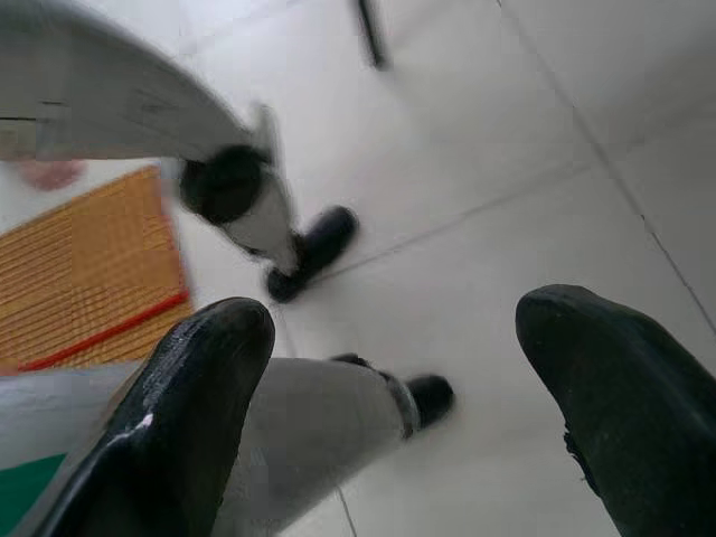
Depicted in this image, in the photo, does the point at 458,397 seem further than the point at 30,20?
Yes

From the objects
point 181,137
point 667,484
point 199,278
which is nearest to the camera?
point 667,484

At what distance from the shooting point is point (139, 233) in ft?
2.62

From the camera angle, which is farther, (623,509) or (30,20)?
(30,20)

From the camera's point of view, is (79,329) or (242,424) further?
(79,329)

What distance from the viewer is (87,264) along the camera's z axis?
0.79 metres

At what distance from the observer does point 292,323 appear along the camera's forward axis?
68.1cm

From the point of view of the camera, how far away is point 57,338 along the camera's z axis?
753mm

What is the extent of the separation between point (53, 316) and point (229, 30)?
62.0 centimetres

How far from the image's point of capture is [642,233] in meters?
0.62

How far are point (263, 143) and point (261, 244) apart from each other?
0.15m

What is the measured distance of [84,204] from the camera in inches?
33.09

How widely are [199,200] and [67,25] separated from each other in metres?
0.16

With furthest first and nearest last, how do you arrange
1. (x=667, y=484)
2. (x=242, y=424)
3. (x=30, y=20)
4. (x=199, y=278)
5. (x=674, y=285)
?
(x=199, y=278) → (x=674, y=285) → (x=30, y=20) → (x=242, y=424) → (x=667, y=484)

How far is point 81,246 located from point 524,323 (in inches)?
35.09

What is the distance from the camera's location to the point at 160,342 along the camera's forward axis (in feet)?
0.25

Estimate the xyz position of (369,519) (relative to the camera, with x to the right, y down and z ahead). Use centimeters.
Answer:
(1.8, 34.2, 59.0)

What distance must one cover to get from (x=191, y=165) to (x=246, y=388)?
31.4 cm

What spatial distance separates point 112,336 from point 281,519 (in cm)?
68.2

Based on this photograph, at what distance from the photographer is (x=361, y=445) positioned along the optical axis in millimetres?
255

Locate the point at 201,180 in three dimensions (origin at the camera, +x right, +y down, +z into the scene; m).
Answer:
(-0.126, -0.067, 0.366)

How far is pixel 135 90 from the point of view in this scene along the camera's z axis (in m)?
0.27

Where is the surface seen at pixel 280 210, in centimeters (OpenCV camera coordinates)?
(-7.9, -5.3, 46.3)
